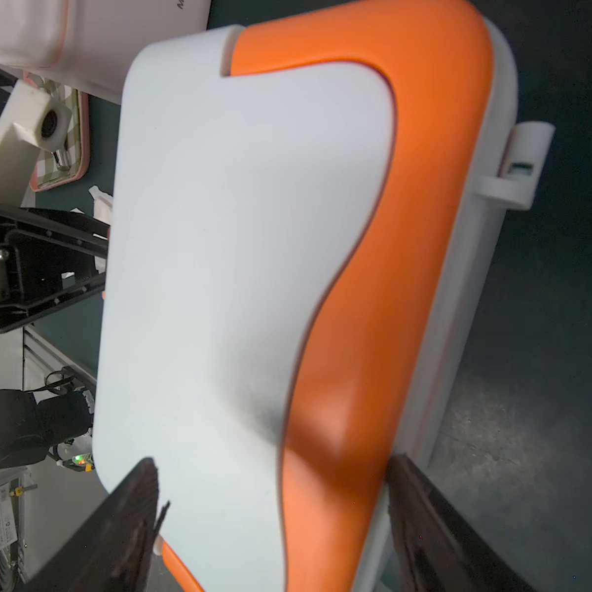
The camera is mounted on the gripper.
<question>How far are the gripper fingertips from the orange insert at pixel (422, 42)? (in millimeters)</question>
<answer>The straight-line distance between the gripper tips and the orange insert at pixel (422, 42) is 111 millimeters.</answer>
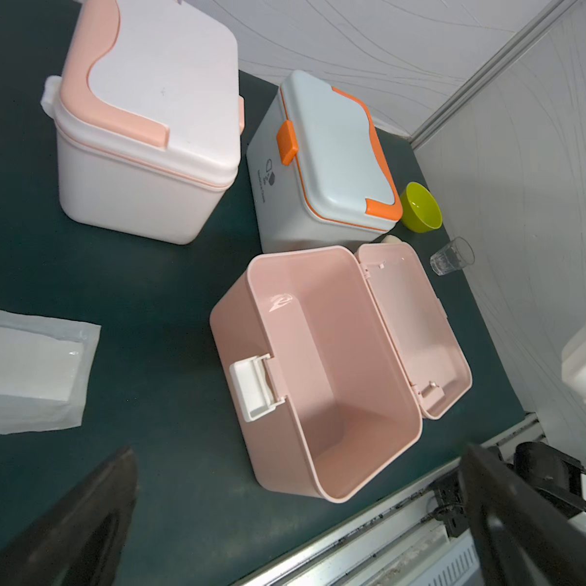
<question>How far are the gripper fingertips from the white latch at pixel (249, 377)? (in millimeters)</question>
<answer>The straight-line distance between the gripper tips and the white latch at pixel (249, 377) is 184 millimeters.</answer>
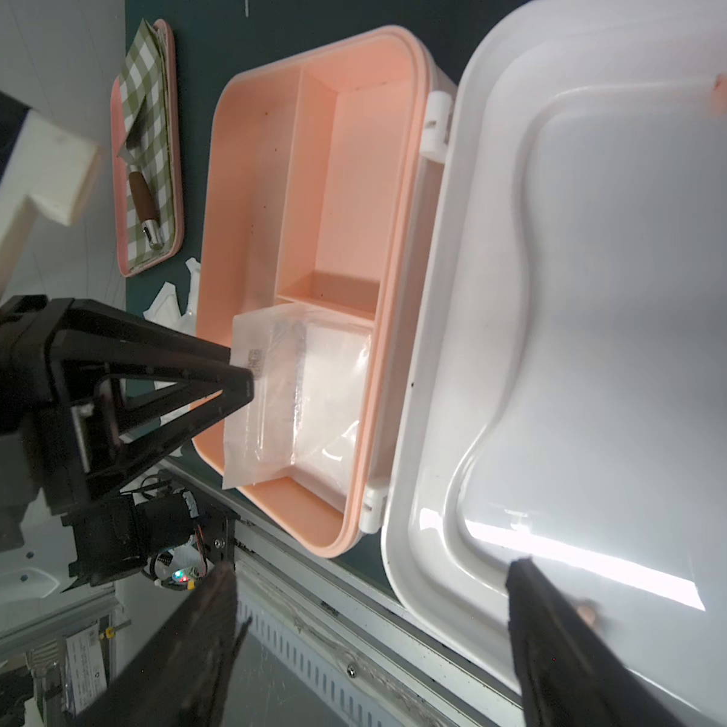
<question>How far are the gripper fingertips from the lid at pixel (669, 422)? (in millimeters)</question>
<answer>The straight-line distance between the gripper tips and the lid at pixel (669, 422) is 113 millimeters.</answer>
